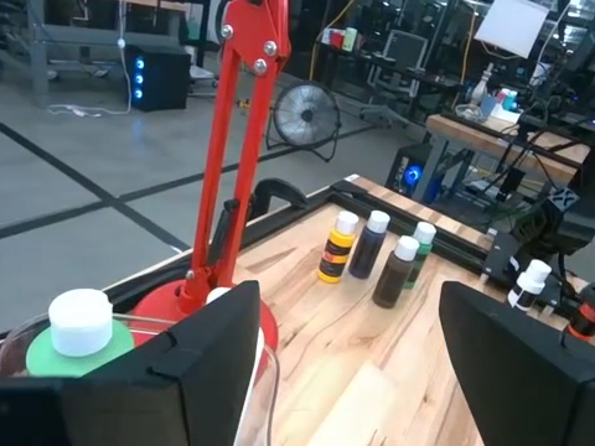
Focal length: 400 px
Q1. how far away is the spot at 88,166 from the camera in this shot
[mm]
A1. 2483 millimetres

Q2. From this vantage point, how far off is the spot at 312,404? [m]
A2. 0.381 metres

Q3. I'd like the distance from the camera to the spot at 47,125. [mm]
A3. 2844 millimetres

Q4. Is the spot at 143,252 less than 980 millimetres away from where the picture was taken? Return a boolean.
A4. false

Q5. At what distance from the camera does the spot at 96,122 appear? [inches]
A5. 121.6 inches

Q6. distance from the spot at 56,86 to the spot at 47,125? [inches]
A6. 33.7 inches

